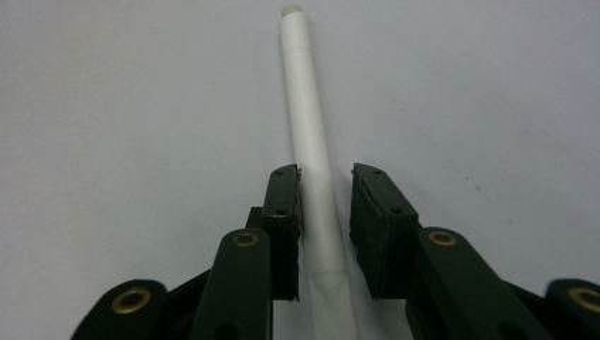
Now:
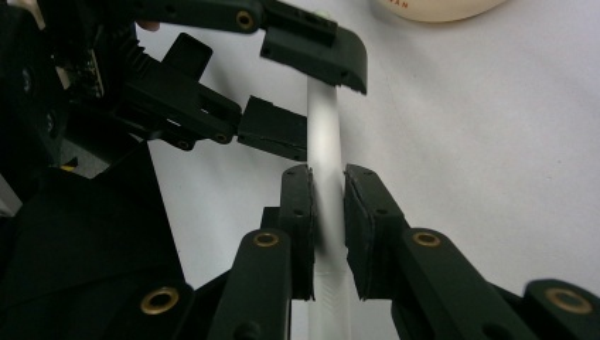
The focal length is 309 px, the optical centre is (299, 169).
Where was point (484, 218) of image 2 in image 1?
[81, 86]
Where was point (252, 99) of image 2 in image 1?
moved
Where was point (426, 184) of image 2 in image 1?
[37, 64]
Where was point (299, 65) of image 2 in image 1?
moved
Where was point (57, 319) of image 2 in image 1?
out of view
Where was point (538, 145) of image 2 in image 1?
[143, 21]
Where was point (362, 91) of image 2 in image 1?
moved
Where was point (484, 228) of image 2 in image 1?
[78, 94]
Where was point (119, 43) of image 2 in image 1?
moved
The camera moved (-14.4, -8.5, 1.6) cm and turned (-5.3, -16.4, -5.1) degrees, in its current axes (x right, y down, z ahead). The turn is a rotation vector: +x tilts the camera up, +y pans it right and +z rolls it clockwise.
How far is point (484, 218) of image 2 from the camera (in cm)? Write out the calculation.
Same point in image 1: (81, 86)
Lens distortion: small
With the camera's turn undone = (81, 86) rotated by (5.3, 16.4, 5.1) degrees = (198, 55)
Parallax in x = 198 − 484 = -286 px
Pixels from centre = 198 − 299 = -101 px
Depth = (focal length × move right − pixels from centre × move ahead) / parallax = (309 × (-14.4) − (-101) × 1.6) / (-286) = (-4449.6 − (-161.6)) / (-286) = -4288 / (-286) = 15.0 cm
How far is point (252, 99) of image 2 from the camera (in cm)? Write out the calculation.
Same point in image 1: it moved, so can't triangulate
Depth by eye ≈ 14.7 cm
